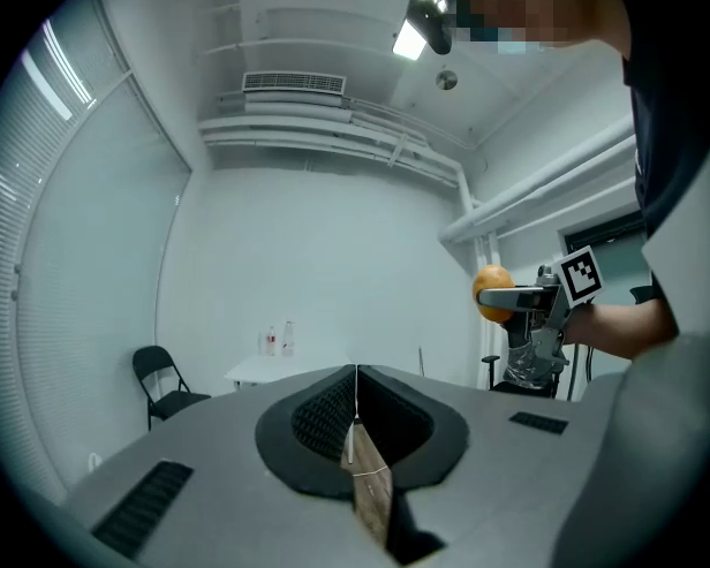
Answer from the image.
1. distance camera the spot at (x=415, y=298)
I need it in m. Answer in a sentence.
In camera coordinates, the spot at (x=415, y=298) has a depth of 1.91 m.
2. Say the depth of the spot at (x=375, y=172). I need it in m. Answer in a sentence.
The distance between the lens and the spot at (x=375, y=172) is 2.06 m.
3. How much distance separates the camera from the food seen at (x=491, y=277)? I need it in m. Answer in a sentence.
Looking through the camera, the food seen at (x=491, y=277) is about 0.24 m away.
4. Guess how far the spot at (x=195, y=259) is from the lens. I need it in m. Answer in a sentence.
The spot at (x=195, y=259) appears at a camera distance of 1.37 m.
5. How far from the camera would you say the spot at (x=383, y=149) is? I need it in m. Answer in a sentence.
The spot at (x=383, y=149) is at a depth of 1.63 m.
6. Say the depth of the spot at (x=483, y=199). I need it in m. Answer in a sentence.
The spot at (x=483, y=199) appears at a camera distance of 1.77 m.
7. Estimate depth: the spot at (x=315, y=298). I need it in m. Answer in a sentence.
The depth of the spot at (x=315, y=298) is 1.63 m.
